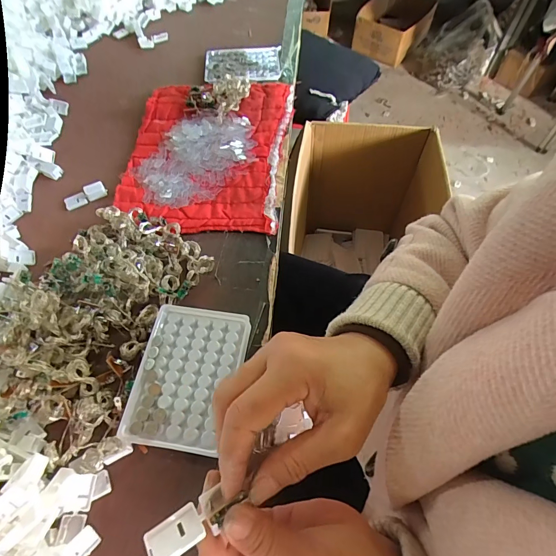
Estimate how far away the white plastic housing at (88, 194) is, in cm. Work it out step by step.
Edges: (64, 205), (105, 187)
Real size ~ 6.0 cm
Size in the image = sqrt((105 - 64)**2 + (205 - 187)**2) = 45 px
Focal length ~ 350 px
Distance from the camera = focal length * real size / size in the image = 350 * 6.0 / 45 = 46.7 cm
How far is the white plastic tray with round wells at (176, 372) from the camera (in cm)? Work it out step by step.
Edges: (207, 310), (167, 449)
Real size ~ 14.1 cm
Size in the image = sqrt((207 - 167)**2 + (449 - 310)**2) = 145 px
Distance from the camera = focal length * real size / size in the image = 350 * 14.1 / 145 = 34.0 cm
